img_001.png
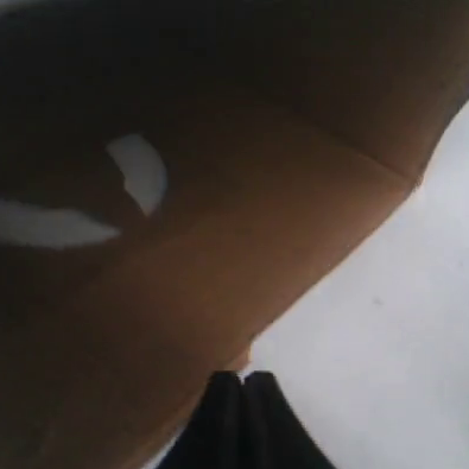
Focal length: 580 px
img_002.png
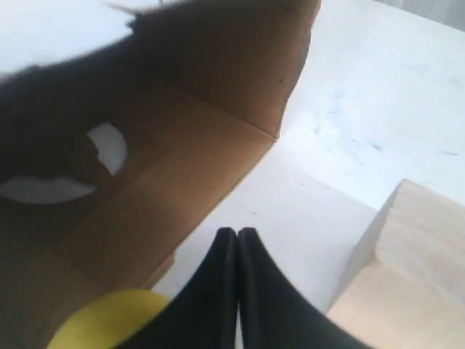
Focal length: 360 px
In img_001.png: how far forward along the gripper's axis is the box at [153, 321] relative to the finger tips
67 mm
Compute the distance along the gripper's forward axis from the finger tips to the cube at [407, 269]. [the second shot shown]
20 mm
